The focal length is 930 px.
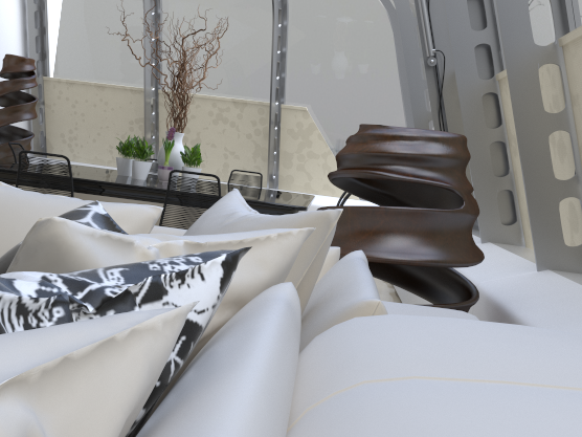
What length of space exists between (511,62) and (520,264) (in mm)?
981

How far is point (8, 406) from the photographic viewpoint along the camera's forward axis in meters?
0.61

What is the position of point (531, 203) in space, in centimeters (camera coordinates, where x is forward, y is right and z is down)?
(400, 105, -6)

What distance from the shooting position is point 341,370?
1087 millimetres

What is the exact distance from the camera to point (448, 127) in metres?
6.97

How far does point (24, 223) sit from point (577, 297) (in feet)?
6.58

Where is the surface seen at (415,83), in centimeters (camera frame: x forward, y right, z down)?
(857, 116, -126)

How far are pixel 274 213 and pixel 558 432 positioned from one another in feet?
19.3

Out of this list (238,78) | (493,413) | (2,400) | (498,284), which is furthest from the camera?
(238,78)

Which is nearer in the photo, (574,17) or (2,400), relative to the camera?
(2,400)

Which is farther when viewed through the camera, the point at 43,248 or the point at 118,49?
the point at 118,49

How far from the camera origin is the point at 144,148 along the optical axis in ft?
25.7

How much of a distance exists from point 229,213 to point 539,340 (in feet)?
2.95

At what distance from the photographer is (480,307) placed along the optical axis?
387cm

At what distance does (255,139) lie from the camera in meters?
11.0

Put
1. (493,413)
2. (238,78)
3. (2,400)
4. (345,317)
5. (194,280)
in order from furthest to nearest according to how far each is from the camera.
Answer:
(238,78) → (345,317) → (194,280) → (493,413) → (2,400)

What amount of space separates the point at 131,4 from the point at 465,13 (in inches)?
252

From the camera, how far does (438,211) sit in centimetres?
315

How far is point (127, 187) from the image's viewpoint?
662 centimetres

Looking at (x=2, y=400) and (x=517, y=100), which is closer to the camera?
(x=2, y=400)

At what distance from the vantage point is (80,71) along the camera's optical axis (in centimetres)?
1150

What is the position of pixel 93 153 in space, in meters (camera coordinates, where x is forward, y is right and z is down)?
(11.70, -2.44, -0.81)

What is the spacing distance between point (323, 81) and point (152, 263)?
961 cm
